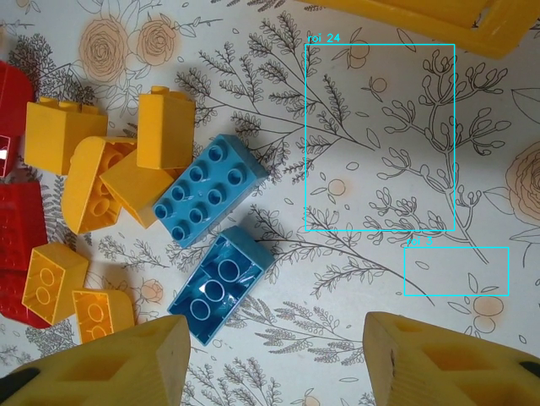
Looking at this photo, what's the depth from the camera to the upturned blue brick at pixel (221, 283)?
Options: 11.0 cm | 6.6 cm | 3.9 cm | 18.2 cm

18.2 cm

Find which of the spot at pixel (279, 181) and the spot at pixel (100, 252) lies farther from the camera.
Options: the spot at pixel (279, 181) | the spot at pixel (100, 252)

the spot at pixel (100, 252)

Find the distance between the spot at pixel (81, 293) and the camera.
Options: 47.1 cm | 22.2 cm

22.2 cm

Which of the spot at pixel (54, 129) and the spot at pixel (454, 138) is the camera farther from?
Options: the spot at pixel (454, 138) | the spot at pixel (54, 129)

the spot at pixel (54, 129)

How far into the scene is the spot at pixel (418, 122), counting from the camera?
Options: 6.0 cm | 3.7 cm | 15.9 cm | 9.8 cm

15.9 cm

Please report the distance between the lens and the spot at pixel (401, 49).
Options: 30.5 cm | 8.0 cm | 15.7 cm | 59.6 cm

15.7 cm

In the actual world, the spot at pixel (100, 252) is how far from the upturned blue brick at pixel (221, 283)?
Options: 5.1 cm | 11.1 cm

11.1 cm

